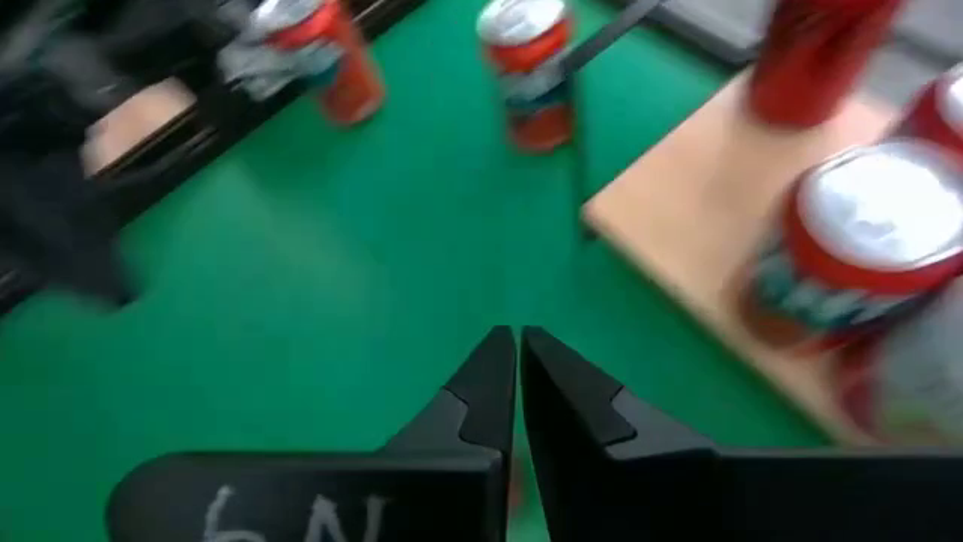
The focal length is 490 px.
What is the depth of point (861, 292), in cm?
18.8
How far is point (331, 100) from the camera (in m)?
0.454
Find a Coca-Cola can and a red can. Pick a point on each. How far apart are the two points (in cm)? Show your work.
Coca-Cola can: pixel (930, 122), depth ≈ 20.0 cm
Red can: pixel (309, 24), depth ≈ 39.0 cm
Gap in the image plane ≈ 35.1 cm
Depth gap = 39.0 - 20.0 = 19.0 cm
Total distance = √(gap in the image plane² + depth gap²) = √(35.1² + 19.0²) = 39.9 cm
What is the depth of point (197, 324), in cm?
43.8
